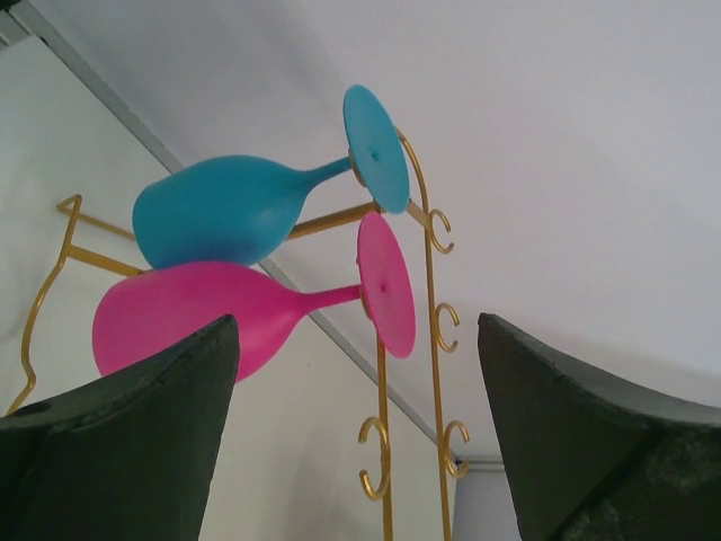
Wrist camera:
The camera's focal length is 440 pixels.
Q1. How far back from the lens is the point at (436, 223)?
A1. 544 mm.

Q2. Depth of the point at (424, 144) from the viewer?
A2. 469 mm.

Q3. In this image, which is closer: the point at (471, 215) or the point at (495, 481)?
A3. The point at (471, 215).

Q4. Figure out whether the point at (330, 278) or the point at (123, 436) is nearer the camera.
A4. The point at (123, 436).

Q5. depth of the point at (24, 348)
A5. 375 mm.

